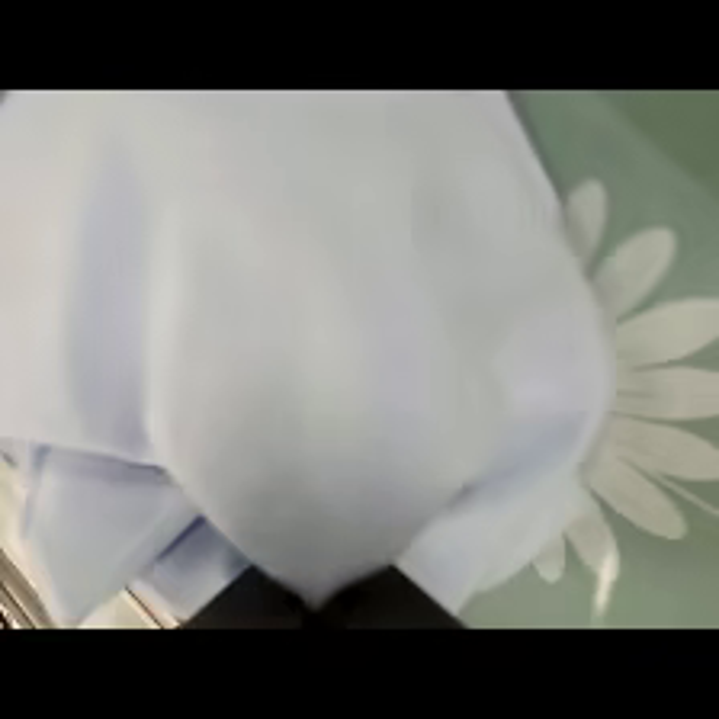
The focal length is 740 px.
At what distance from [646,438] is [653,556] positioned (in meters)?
0.034

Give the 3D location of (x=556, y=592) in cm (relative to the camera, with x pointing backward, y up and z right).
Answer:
(-22.4, -5.9, 7.5)

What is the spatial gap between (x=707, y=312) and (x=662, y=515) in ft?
0.182

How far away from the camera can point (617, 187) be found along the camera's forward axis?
0.180 meters

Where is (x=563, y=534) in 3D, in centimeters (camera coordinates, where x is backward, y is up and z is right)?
(-21.7, -4.0, 7.4)

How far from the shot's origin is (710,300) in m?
0.172

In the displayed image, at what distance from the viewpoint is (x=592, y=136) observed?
0.180 m

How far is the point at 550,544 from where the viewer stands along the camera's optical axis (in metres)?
0.221

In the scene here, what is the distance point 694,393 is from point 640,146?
0.061 m

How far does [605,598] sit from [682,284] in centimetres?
9.3

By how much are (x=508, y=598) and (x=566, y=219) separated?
120 mm

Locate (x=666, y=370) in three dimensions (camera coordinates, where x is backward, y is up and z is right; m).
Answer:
(-0.184, 0.007, 0.088)

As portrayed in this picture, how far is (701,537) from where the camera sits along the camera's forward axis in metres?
0.190

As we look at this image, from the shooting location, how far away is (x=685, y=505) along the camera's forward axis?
190 mm

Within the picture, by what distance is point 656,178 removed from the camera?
0.568ft

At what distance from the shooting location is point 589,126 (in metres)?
0.179

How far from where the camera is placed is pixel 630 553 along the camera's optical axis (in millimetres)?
204

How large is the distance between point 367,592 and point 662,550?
0.098 meters
